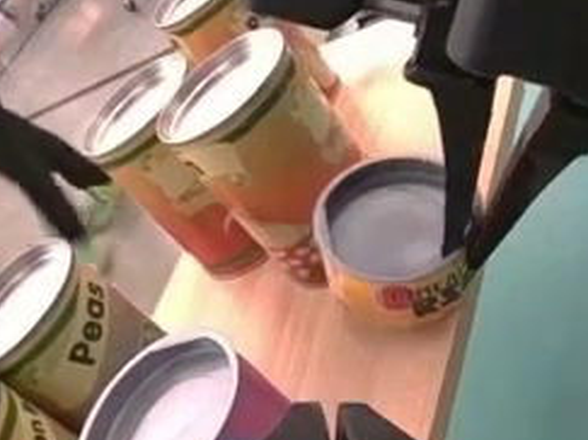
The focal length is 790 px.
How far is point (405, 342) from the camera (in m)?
0.32
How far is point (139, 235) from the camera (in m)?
2.80
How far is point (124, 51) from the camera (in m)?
4.17
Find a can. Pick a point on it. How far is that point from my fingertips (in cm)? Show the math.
Where the fingertips would meet: pixel (331, 437), depth ≈ 11.0 cm
Can: pixel (398, 245), depth ≈ 30.5 cm
Forward = object depth - fingertip depth = 30.5 - 11.0 = 19.5 cm
Right of the fingertips ≈ 4.4 cm
Down from the fingertips ≈ -4.0 cm
Total distance = sqrt(forward^2 + right^2 + down^2) = sqrt(19.5^2 + 4.4^2 + (-4.0)^2) = 20.4 cm
